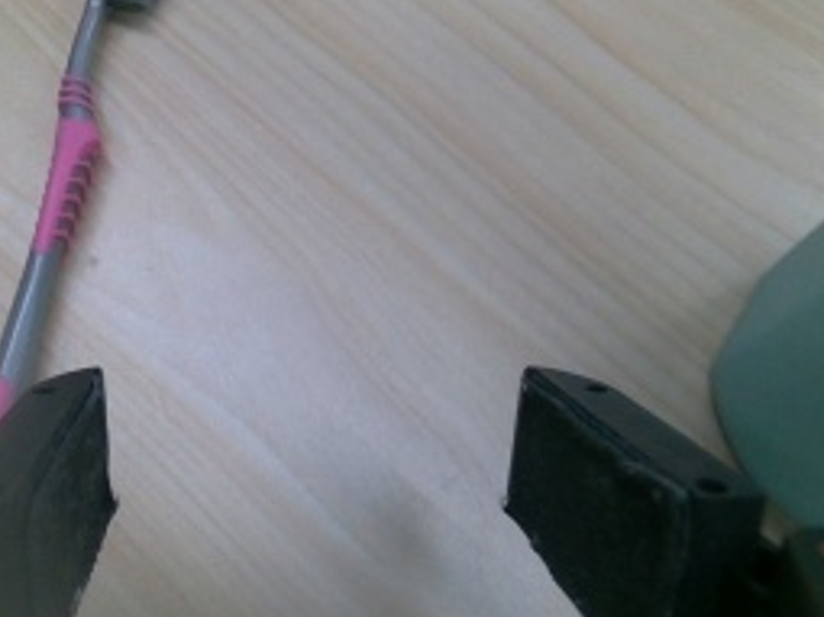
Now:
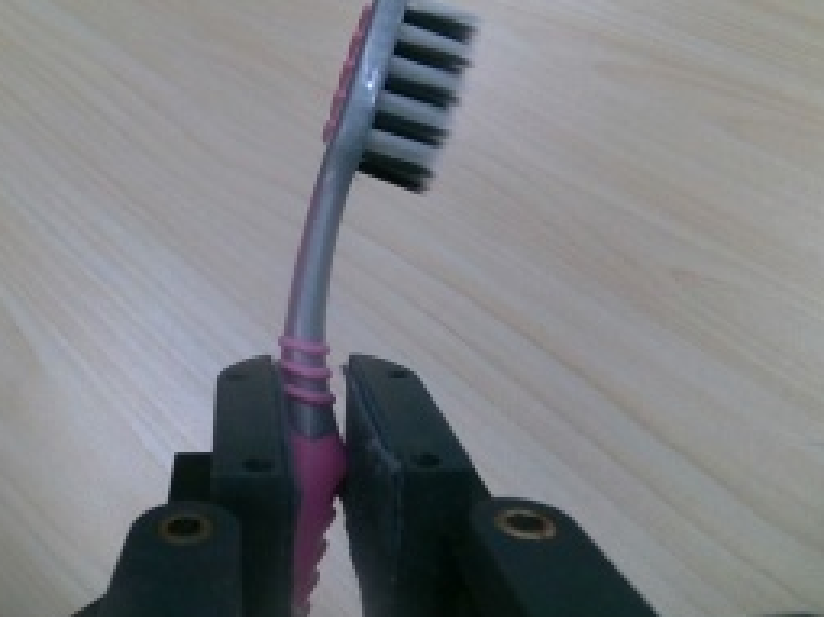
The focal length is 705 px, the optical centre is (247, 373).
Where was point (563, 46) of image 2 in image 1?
out of view
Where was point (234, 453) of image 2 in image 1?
on the gripper
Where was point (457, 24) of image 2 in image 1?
out of view
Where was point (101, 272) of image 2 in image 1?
out of view
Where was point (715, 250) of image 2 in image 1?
out of view
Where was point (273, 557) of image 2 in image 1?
on the gripper
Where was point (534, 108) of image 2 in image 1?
out of view
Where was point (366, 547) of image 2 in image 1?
on the gripper
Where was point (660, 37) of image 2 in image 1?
out of view
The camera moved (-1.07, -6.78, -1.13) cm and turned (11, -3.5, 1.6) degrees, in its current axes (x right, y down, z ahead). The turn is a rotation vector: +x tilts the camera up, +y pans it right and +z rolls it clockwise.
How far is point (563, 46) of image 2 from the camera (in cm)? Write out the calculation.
Match in image 1: out of view, so can't triangulate
Depth ≈ 27.8 cm
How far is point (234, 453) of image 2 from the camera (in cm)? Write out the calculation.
Match in image 1: it moves with the camera, so can't triangulate
Depth ≈ 8.1 cm
